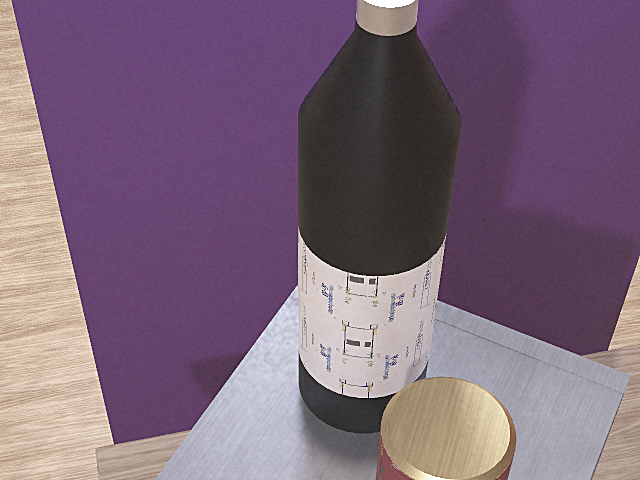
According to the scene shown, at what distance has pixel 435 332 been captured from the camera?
74.8cm

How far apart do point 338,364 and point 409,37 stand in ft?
0.740

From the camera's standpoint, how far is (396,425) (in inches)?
22.00

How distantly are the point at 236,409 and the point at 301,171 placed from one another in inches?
8.30

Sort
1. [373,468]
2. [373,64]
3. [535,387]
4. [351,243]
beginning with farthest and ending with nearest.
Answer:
1. [535,387]
2. [373,468]
3. [351,243]
4. [373,64]

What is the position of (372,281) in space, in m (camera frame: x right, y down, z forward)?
(0.030, 0.023, 0.578)

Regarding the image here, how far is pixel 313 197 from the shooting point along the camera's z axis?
1.825 ft

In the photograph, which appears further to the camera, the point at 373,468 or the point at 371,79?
the point at 373,468

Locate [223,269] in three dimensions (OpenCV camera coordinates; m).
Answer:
(-0.121, 0.037, 1.290)

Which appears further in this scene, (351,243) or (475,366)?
(475,366)

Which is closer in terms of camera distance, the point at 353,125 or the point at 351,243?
the point at 353,125

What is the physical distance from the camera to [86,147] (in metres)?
1.106

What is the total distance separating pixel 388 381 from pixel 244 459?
0.109 m

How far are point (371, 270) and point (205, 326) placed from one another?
31.99 inches

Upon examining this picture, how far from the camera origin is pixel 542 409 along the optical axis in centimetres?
70.1

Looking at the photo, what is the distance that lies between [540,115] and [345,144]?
2.499ft

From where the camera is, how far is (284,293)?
134.9 cm

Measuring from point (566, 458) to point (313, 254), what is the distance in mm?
231

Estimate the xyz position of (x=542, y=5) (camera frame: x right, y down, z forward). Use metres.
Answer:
(0.242, -0.255, 1.117)

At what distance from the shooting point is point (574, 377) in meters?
0.721

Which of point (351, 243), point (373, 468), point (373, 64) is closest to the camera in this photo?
point (373, 64)

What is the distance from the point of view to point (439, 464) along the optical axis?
1.778ft

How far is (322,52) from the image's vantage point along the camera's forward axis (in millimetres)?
1091
